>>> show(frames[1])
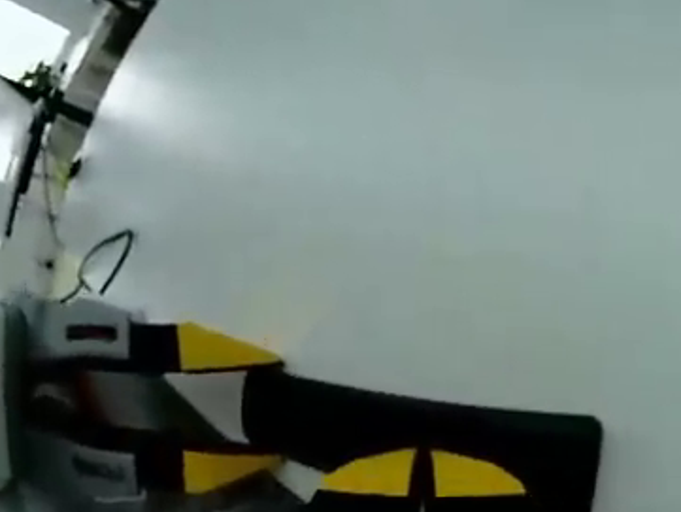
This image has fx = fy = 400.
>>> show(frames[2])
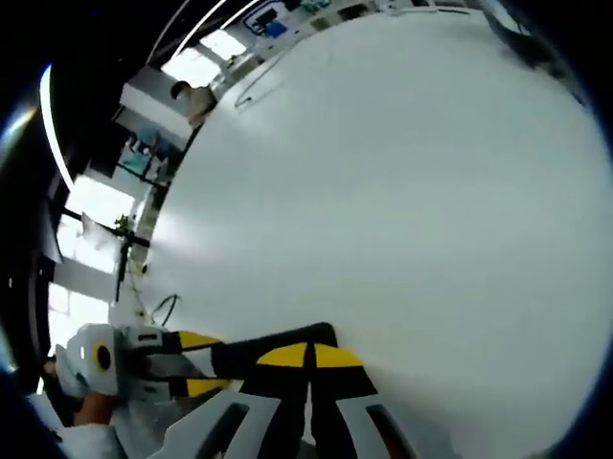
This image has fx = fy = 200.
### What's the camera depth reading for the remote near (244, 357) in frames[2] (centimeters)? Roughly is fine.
Approximately 16 cm

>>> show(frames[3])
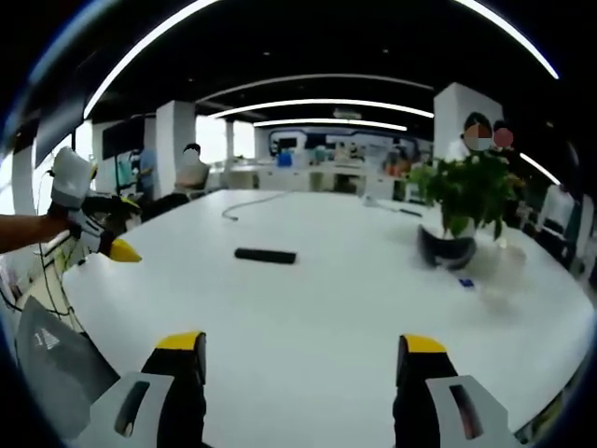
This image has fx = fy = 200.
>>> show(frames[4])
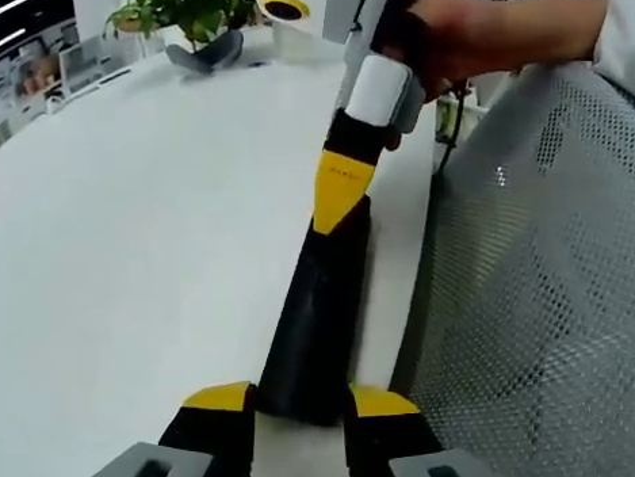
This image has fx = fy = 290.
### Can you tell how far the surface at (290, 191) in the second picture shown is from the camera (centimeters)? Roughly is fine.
Approximately 21 cm

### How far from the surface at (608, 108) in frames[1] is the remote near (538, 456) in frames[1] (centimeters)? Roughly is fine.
Approximately 13 cm

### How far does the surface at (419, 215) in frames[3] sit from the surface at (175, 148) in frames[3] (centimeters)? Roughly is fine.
Approximately 420 cm

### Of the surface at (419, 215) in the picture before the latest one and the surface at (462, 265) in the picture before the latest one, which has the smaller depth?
The surface at (462, 265) in the picture before the latest one

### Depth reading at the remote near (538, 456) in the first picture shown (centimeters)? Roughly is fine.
Approximately 10 cm

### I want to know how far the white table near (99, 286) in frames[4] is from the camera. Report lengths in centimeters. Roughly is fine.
Approximately 16 cm

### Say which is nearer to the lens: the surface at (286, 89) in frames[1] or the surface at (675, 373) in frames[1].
The surface at (675, 373) in frames[1]

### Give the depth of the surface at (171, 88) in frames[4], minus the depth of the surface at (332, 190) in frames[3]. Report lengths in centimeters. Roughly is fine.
-304 cm

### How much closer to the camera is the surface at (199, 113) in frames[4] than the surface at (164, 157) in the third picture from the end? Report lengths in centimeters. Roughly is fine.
143 cm

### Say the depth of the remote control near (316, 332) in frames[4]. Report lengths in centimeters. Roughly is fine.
Approximately 13 cm

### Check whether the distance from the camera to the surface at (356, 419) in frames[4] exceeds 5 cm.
Yep

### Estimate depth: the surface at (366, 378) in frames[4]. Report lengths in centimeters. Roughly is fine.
Approximately 13 cm

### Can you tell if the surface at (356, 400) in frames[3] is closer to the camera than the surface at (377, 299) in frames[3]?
Yep

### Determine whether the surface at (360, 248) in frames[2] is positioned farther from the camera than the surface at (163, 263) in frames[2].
Nope

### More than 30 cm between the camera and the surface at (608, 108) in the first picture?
Nope

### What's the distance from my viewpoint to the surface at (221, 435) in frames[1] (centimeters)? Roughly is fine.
Approximately 20 cm

